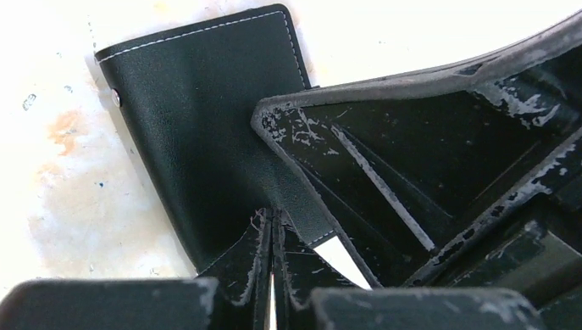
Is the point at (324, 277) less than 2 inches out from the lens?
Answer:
no
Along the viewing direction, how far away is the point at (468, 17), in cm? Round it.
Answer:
About 24 centimetres.
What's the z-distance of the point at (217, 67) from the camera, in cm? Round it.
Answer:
14 centimetres.
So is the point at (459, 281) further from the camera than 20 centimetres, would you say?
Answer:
no
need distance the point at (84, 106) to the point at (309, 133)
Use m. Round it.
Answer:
~0.08 metres
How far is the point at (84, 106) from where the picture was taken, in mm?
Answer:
The depth is 129 millimetres.
